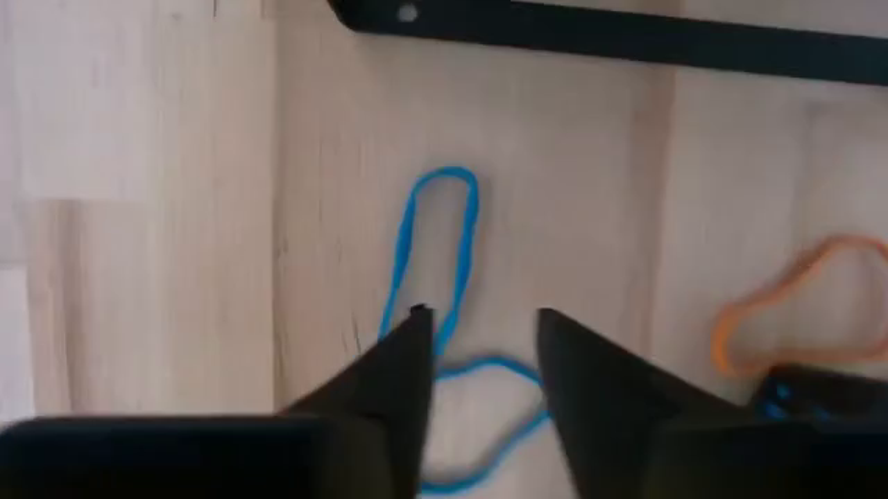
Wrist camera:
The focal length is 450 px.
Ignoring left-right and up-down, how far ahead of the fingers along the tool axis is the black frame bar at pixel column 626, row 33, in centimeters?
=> 7.2 centimeters
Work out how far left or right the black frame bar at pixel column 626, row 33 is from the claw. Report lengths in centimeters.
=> 5.1 centimeters right
